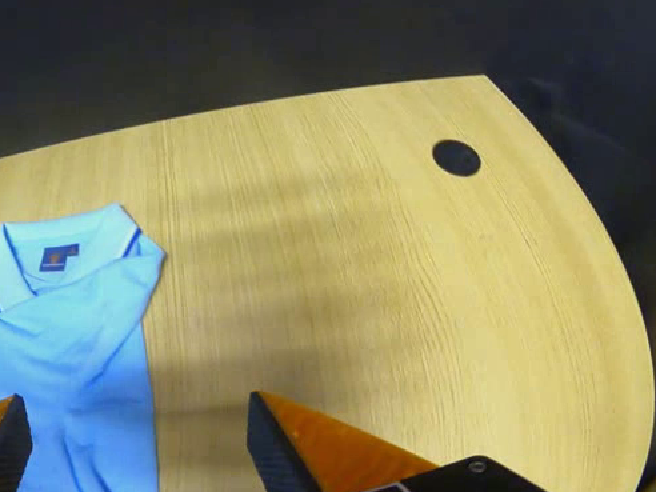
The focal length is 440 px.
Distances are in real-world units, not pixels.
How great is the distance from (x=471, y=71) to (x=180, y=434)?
0.586m

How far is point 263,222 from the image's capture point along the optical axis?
395 mm

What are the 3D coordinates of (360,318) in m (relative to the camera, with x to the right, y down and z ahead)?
(0.029, 0.064, 0.345)

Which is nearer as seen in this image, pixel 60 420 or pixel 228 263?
pixel 60 420

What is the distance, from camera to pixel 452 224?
40.6 cm

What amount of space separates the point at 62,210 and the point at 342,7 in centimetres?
38.5

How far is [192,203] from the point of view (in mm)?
404

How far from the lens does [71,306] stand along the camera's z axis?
0.314 metres

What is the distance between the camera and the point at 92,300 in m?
0.316

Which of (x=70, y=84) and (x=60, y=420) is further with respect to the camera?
(x=70, y=84)

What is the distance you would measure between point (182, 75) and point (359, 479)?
0.443 metres

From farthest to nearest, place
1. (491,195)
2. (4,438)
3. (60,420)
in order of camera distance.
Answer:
(491,195)
(60,420)
(4,438)

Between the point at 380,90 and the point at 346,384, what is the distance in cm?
39.7

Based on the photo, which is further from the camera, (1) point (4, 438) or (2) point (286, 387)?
(2) point (286, 387)

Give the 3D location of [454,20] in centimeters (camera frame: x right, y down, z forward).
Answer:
(17.8, -27.0, 42.1)

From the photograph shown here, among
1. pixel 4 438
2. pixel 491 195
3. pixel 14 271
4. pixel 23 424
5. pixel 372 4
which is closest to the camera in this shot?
pixel 4 438

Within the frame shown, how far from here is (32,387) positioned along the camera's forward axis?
273 mm

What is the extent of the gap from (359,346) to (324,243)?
0.109 meters

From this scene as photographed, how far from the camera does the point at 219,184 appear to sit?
42.0 centimetres

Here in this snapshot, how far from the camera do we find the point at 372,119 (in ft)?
1.605

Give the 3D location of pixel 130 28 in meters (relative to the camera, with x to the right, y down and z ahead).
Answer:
(-0.161, -0.230, 0.317)

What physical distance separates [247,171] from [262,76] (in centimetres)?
13.1

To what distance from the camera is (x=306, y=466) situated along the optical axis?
0.104 m
